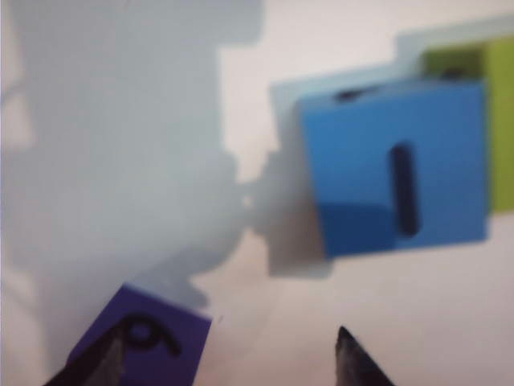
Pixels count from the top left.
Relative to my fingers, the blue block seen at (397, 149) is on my right.
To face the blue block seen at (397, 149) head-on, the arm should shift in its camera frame up.
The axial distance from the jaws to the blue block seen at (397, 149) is 1.3 in.
